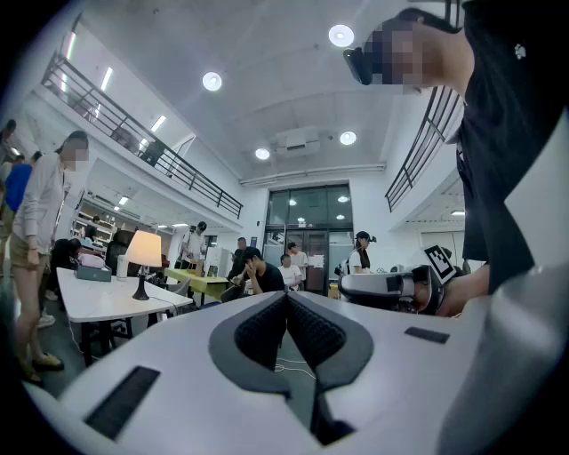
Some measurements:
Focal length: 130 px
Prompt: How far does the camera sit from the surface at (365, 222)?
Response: 426.0 centimeters.

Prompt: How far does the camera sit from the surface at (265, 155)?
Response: 447.5 centimeters.

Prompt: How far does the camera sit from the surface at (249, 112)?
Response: 356.5 centimeters.

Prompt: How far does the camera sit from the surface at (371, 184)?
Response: 450.0 centimeters.

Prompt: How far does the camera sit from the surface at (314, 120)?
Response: 364.7 centimeters.

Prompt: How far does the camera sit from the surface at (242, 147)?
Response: 492.5 centimeters.

